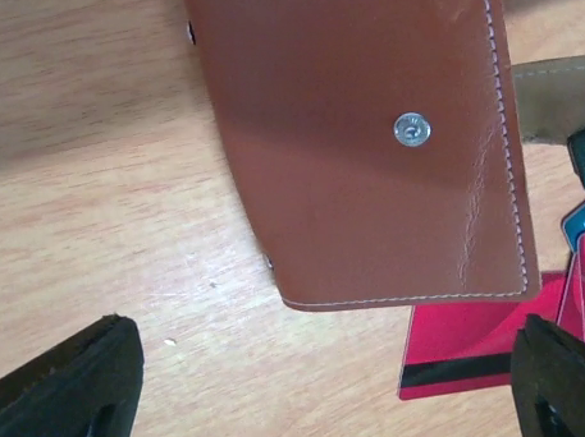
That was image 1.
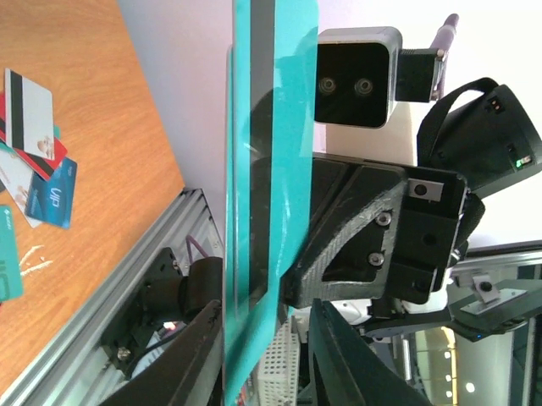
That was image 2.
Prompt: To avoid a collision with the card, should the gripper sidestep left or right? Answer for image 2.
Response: right

